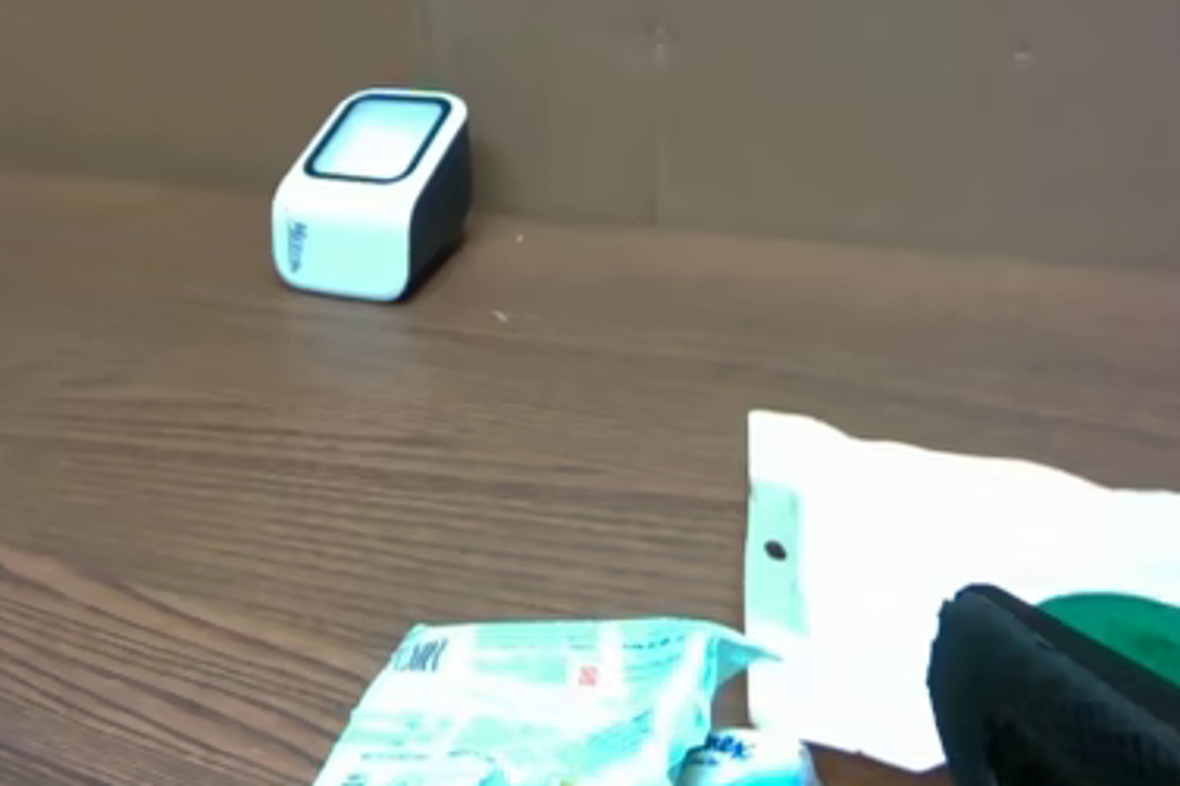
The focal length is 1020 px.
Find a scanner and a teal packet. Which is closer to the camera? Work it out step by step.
Scanner: at (370, 189), depth ≈ 56.4 cm
Teal packet: at (552, 718), depth ≈ 26.0 cm
Depths: 26.0 < 56.4
Closer to the camera: teal packet
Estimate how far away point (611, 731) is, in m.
0.25
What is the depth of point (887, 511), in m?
0.36
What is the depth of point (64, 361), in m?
0.54
